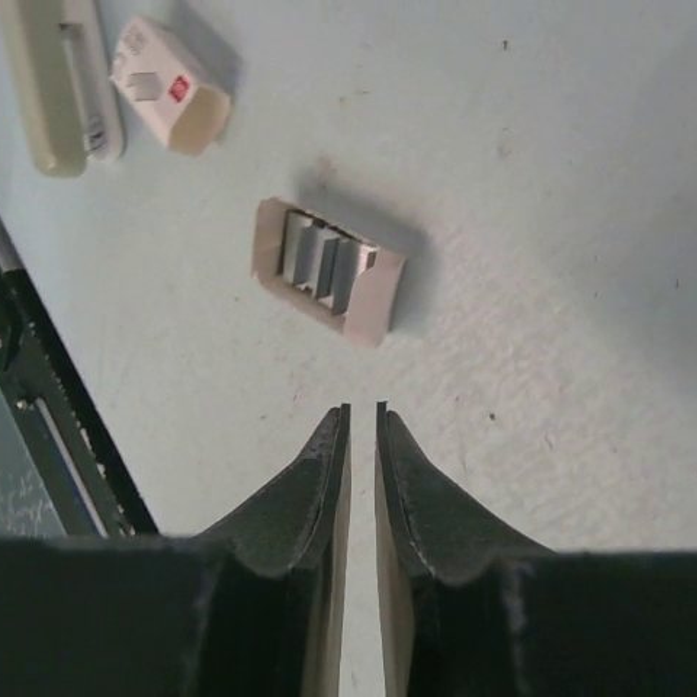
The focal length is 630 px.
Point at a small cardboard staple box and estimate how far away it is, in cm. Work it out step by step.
Location: (160, 76)
Edge pixels: (120, 34), (214, 140)
Size in pixels = √((214 − 120)² + (140 − 34)²) = 142 px
Physical size ≈ 5.9 cm
Distance = focal length × physical size / size in pixels = 630 × 5.9 / 142 = 26.2 cm
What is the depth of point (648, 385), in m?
0.156
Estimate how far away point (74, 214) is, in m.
0.367
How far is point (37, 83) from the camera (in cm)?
27.8
